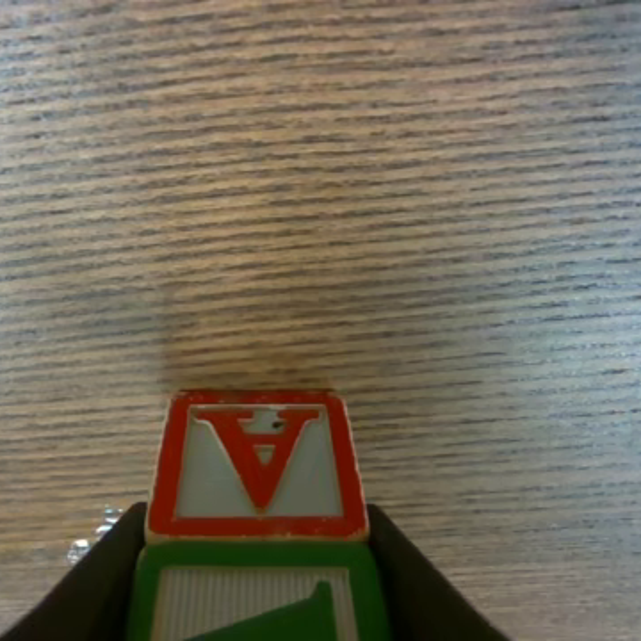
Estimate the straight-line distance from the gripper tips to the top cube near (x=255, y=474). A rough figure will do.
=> From the fingertips, the distance to the top cube near (x=255, y=474) comes to 2 centimeters.
